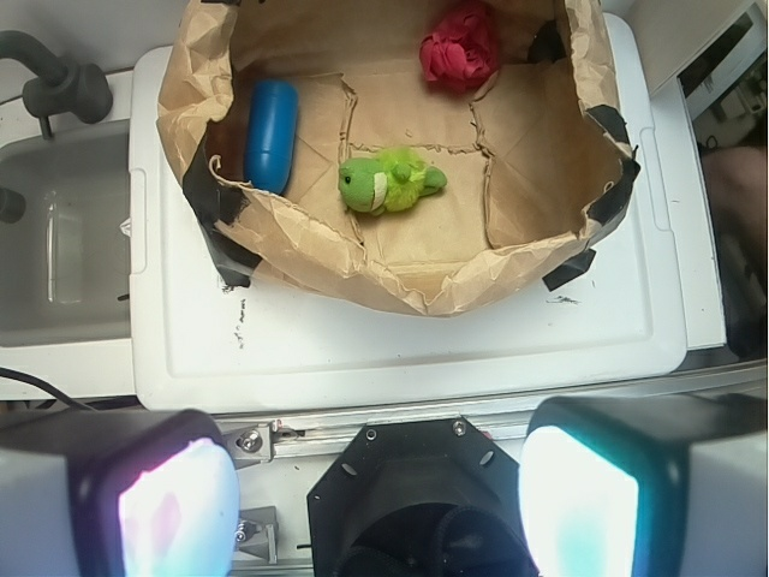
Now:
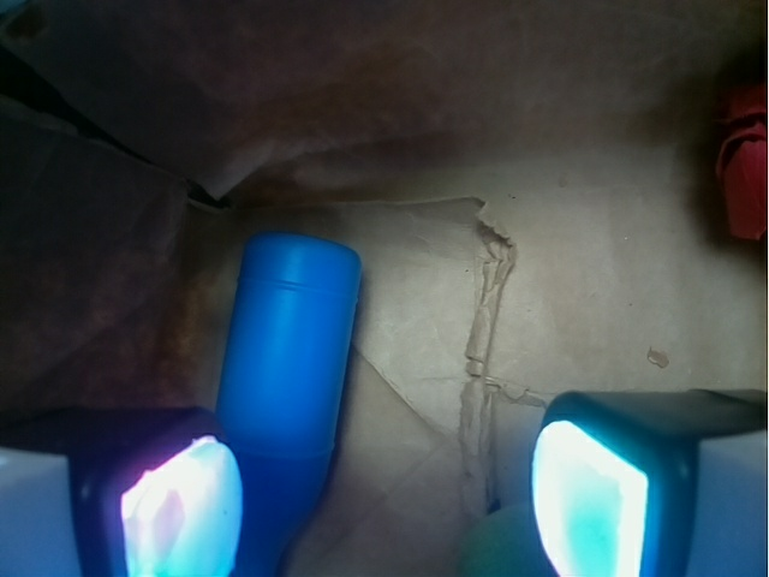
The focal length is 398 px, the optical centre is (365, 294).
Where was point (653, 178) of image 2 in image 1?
[408, 70]
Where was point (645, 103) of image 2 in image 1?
[402, 41]
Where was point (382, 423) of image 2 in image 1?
[308, 161]
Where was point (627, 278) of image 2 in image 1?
[397, 105]
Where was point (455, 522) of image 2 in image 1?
[338, 192]
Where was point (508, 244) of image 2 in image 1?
[354, 92]
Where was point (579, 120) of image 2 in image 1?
[379, 47]
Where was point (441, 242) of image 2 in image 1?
[329, 94]
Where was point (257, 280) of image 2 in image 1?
[261, 95]
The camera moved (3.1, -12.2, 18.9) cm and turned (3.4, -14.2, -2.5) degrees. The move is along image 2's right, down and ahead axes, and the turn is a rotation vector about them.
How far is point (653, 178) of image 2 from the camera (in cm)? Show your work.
In image 1: (408, 70)
Lens distortion: too large to triangulate
Depth ≈ 11.3 cm
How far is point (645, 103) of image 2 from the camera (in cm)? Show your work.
In image 1: (402, 41)
Lens distortion: too large to triangulate
Depth ≈ 10.6 cm
